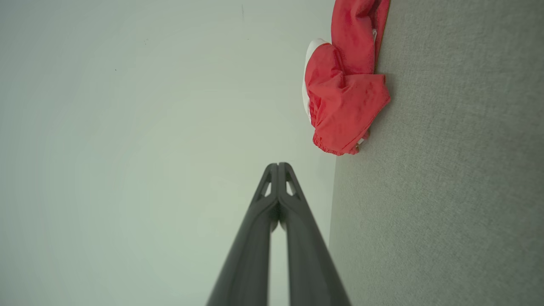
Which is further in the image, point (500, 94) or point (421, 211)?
point (421, 211)

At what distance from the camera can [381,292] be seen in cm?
25.8

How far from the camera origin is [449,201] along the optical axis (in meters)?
0.152

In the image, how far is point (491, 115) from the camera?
0.117m

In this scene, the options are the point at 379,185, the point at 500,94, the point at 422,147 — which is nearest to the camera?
the point at 500,94

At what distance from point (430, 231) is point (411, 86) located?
123 mm

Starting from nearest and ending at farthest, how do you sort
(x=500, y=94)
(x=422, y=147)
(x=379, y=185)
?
(x=500, y=94) < (x=422, y=147) < (x=379, y=185)

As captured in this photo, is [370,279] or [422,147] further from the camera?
[370,279]

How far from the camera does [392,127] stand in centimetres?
20.5

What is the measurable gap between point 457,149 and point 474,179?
0.071 ft

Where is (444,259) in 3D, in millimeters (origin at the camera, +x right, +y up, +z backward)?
(139, -88, -162)

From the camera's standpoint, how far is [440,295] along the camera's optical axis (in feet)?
0.558

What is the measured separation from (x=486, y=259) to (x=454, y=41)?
0.145 meters

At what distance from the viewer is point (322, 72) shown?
0.268 meters

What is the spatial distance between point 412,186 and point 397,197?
2.7 centimetres

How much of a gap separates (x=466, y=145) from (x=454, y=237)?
7.1 cm

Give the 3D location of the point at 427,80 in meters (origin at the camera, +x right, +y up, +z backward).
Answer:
(0.120, 0.053, -0.158)

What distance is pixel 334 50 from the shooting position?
25.9 cm

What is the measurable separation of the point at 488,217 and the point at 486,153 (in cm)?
4.1

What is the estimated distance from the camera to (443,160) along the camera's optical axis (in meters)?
0.153

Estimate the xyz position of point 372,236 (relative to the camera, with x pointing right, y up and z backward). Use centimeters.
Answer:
(12.9, -11.0, -26.5)

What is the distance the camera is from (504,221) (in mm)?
117
